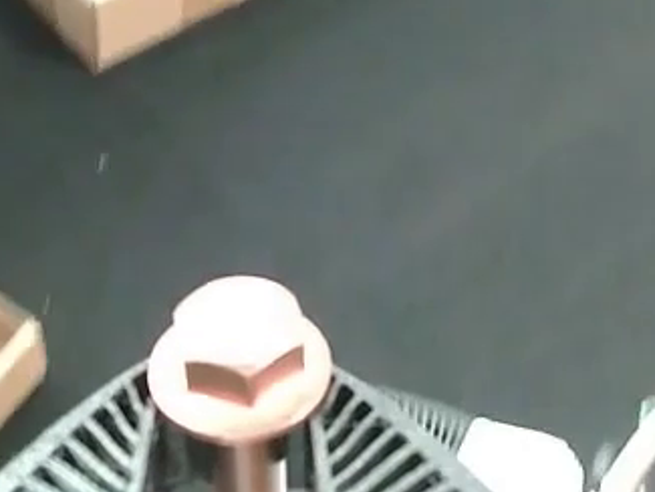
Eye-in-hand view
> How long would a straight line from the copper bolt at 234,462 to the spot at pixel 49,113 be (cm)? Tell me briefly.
About 45.3cm, straight-line.
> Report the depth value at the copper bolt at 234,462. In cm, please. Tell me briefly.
11.3cm.
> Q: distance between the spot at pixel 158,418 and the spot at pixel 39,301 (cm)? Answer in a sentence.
The distance is about 36.4cm.
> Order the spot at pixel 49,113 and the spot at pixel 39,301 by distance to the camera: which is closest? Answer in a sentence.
That would be the spot at pixel 39,301.
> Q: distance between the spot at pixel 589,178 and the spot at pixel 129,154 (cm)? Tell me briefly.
roughly 29.0cm
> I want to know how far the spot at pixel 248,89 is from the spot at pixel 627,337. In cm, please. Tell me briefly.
About 27.1cm apart.
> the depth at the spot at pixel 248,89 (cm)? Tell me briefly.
57.6cm, roughly.
